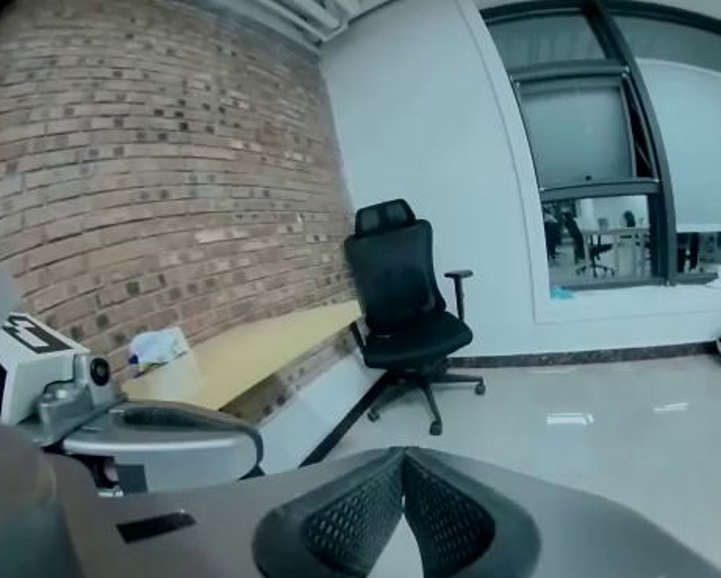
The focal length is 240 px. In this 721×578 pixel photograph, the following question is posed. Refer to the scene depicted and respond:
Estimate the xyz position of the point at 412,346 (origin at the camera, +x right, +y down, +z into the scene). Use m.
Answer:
(0.219, 0.248, 0.975)

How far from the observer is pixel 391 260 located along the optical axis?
1366 mm

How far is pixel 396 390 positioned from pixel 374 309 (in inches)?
19.15

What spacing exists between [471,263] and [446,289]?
220mm

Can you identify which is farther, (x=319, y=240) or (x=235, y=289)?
(x=319, y=240)

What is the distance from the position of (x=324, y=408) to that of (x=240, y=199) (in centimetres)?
102.5

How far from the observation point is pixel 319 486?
0.065 meters

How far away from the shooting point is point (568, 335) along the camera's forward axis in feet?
3.353

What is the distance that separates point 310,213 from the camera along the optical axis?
1.311 metres

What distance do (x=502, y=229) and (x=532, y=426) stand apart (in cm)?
103.8

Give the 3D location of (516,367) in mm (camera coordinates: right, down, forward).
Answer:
(976, 473, 1214)

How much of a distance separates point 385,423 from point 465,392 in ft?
1.618

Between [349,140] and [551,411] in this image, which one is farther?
[349,140]

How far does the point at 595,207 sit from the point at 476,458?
1.747 metres

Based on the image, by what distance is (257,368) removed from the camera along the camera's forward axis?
301 mm

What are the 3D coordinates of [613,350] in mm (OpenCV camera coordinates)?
(1457, 295, 857)

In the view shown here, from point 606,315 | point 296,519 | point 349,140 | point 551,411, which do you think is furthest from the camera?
point 349,140

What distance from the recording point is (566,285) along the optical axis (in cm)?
125.0

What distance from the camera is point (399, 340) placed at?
3.520ft

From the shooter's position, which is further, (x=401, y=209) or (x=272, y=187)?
(x=401, y=209)

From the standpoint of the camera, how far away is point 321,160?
4.738 ft

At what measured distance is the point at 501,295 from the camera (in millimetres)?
1227

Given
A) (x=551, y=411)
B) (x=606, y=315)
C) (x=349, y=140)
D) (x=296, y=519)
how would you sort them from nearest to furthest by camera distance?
(x=296, y=519) → (x=551, y=411) → (x=606, y=315) → (x=349, y=140)
